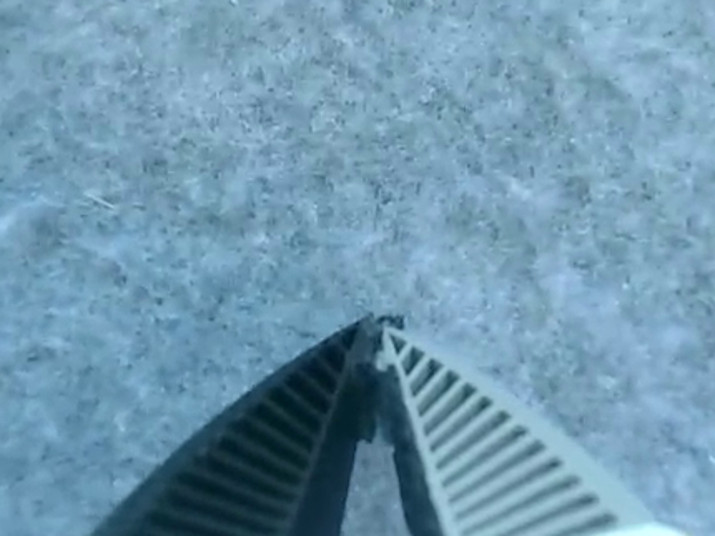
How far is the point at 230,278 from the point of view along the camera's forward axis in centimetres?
14.1

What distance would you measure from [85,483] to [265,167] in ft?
0.215

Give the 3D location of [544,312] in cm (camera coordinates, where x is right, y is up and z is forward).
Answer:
(3.4, -0.8, 13.5)

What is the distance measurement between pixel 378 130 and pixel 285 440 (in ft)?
0.204

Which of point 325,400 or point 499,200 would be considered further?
point 499,200

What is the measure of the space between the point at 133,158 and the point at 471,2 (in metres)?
0.070

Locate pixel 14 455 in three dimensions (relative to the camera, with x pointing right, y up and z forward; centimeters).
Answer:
(-6.2, -3.4, 14.4)

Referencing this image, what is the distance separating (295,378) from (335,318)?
0.025 metres

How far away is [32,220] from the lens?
14.6 cm

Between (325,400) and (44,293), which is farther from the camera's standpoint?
(44,293)

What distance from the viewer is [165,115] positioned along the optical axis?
0.144 metres

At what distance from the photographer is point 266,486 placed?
95mm

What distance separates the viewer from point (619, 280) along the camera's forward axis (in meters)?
0.134

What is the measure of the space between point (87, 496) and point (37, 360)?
2.6cm

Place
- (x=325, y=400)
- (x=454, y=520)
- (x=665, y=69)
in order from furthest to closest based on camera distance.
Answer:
1. (x=665, y=69)
2. (x=325, y=400)
3. (x=454, y=520)

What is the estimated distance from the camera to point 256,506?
0.299 feet

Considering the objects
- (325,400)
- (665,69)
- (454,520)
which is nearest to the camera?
(454,520)

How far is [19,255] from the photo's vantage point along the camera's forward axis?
5.74 inches

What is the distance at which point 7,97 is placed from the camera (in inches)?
5.81

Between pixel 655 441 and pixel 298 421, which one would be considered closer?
pixel 298 421

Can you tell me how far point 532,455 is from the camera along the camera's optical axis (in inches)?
3.72

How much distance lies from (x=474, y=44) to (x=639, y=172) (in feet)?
0.127

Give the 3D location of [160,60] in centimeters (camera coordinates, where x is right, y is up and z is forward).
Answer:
(-3.7, 3.9, 14.5)
